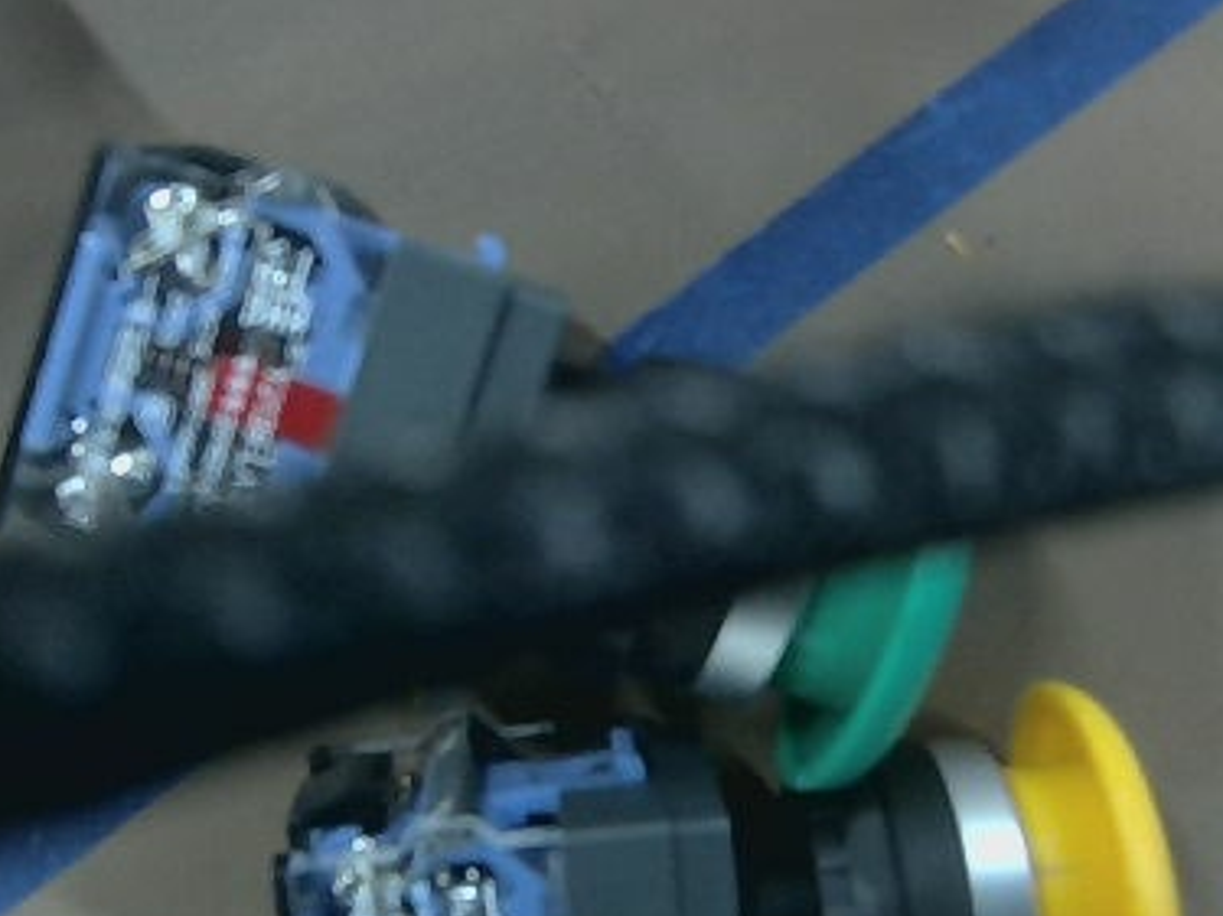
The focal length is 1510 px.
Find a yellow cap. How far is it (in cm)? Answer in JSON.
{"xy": [1087, 803], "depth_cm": 13.4}
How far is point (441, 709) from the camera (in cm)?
14.5
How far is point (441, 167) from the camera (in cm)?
14.9
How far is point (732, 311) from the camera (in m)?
0.15
